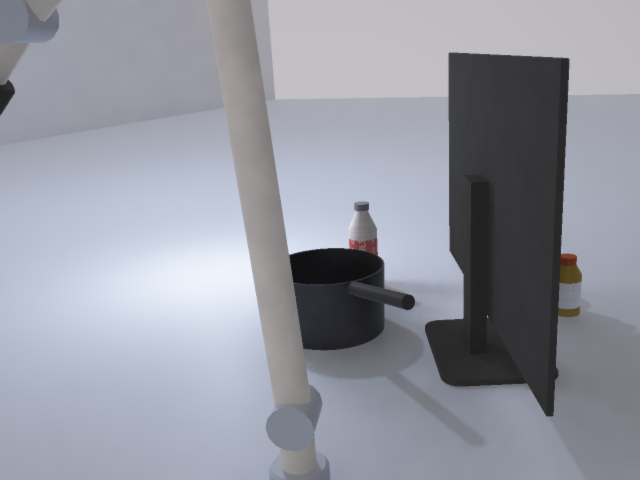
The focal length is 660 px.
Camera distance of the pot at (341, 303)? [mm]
1059 mm
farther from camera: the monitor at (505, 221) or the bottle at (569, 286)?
the bottle
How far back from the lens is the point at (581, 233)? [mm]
1621 mm
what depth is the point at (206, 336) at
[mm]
1164 mm
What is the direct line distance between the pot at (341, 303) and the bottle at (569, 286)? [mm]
404 mm
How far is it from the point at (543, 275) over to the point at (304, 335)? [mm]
474 mm
